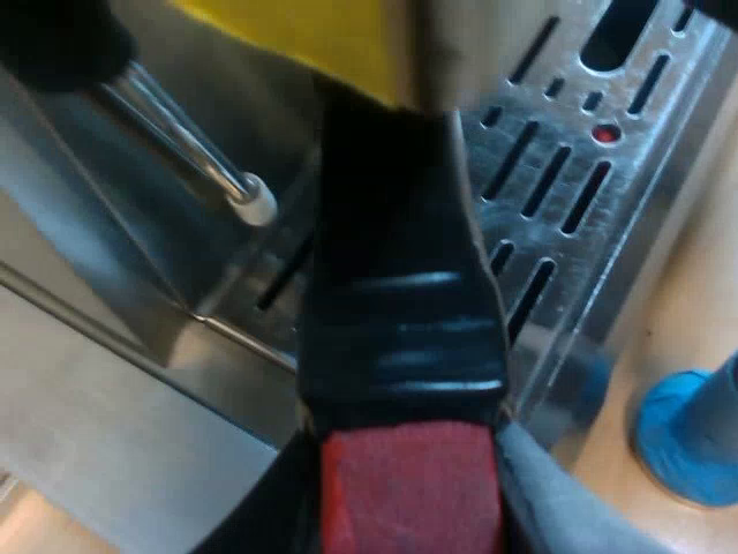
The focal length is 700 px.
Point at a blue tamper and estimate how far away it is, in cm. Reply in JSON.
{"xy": [692, 439], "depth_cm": 24.3}
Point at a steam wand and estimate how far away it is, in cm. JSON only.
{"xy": [185, 144], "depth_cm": 19.5}
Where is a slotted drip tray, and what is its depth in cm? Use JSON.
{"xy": [577, 173], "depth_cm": 26.4}
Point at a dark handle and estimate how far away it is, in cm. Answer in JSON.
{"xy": [398, 266], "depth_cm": 9.2}
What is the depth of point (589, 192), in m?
0.259
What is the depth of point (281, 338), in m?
0.242
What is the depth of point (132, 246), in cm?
20.8
